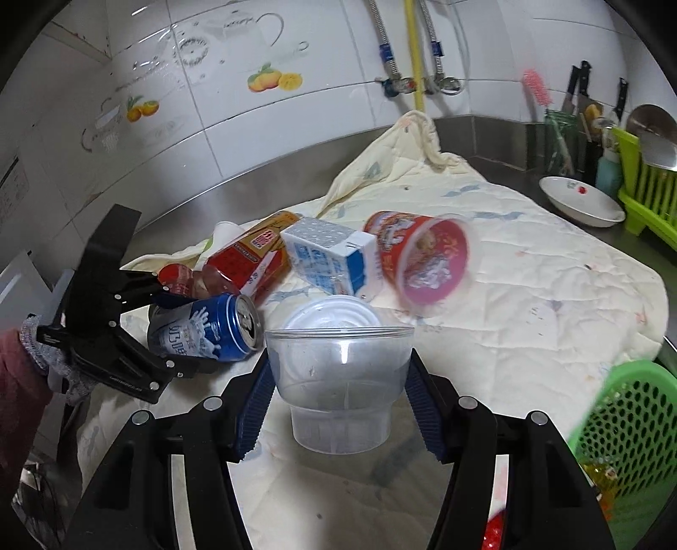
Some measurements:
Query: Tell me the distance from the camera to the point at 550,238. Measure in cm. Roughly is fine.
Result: 25
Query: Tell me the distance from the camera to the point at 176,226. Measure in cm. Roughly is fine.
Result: 39
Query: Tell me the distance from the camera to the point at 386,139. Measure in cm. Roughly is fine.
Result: 44
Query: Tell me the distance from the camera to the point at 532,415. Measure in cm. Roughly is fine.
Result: 6
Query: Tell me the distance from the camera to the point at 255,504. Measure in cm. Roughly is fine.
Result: 13
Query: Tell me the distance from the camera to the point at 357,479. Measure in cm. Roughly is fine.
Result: 14
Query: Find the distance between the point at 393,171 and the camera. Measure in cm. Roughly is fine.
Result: 48
